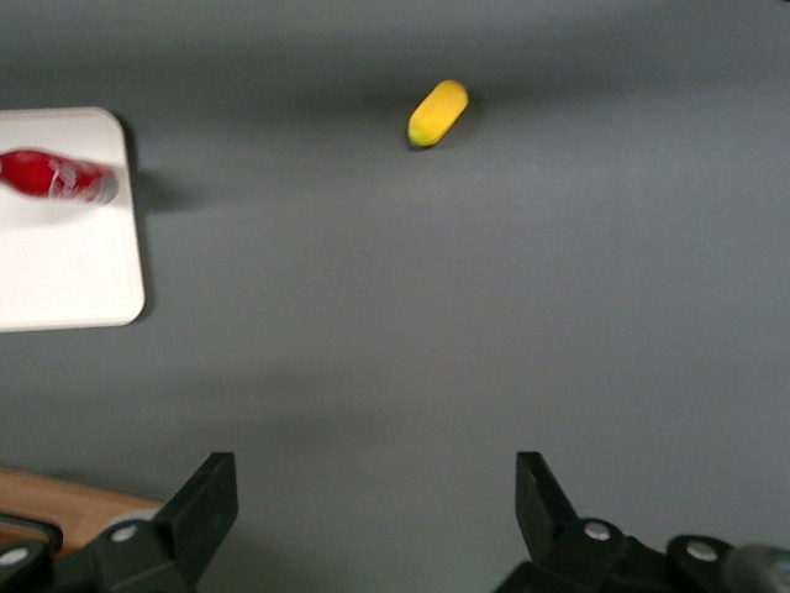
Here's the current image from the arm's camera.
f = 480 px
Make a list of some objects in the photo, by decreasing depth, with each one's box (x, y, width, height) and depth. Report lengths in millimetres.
white tray: [0, 107, 144, 224], 607 mm
red bottle: [0, 149, 118, 55], 474 mm

